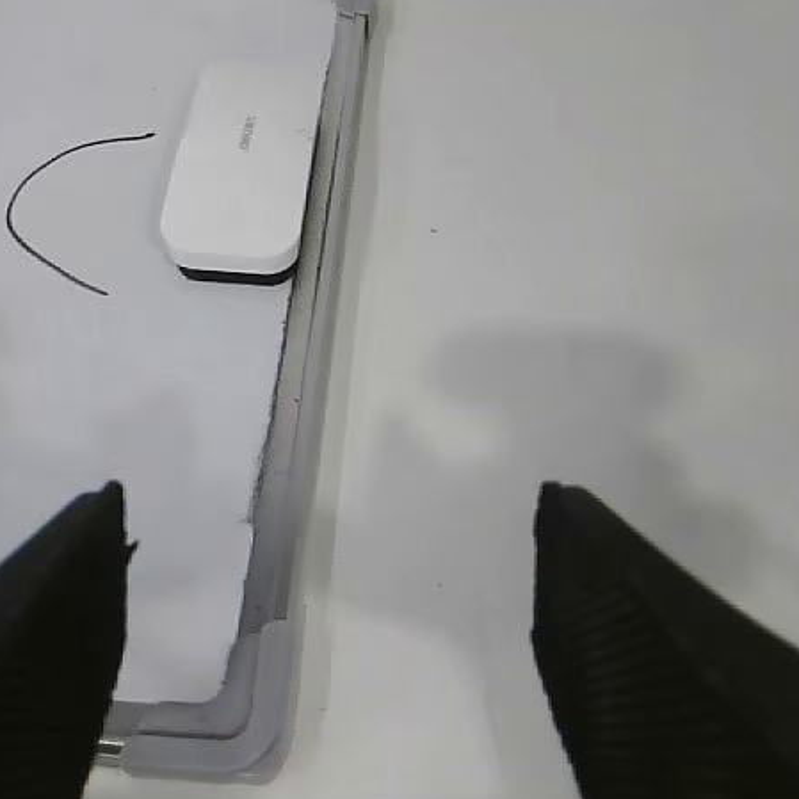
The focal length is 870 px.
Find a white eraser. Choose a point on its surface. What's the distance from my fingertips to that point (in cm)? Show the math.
Where the fingertips would meet: pixel (326, 545), depth ≈ 12.1 cm
White eraser: pixel (242, 168), depth ≈ 41.1 cm
Forward = object depth - fingertip depth = 41.1 - 12.1 = 29.0 cm
Right of the fingertips ≈ -4.2 cm
Down from the fingertips ≈ -11.7 cm
Total distance = √(forward² + right² + down²) = √(29.0² + (-4.2)² + (-11.7)²) = 31.6 cm
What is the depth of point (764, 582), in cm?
32.9
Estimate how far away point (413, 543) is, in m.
0.34
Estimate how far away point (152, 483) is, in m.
0.35
